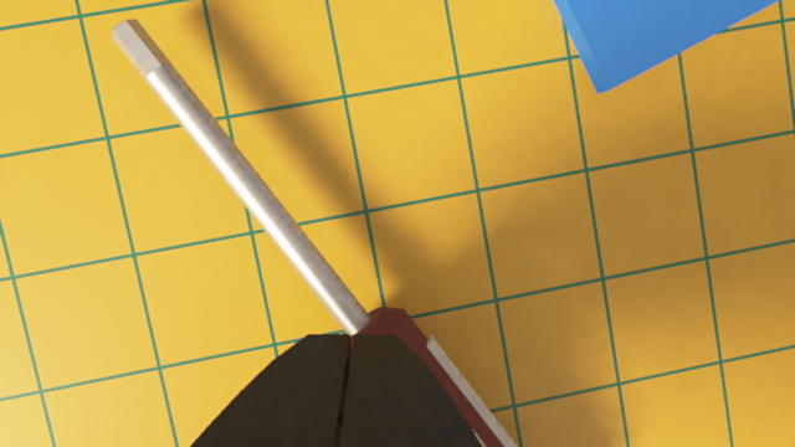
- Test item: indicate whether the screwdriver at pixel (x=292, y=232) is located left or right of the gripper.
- Left, as far as I can tell.
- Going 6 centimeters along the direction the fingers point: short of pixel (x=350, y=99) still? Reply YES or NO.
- NO
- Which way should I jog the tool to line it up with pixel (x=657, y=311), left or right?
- Right, no doubt.
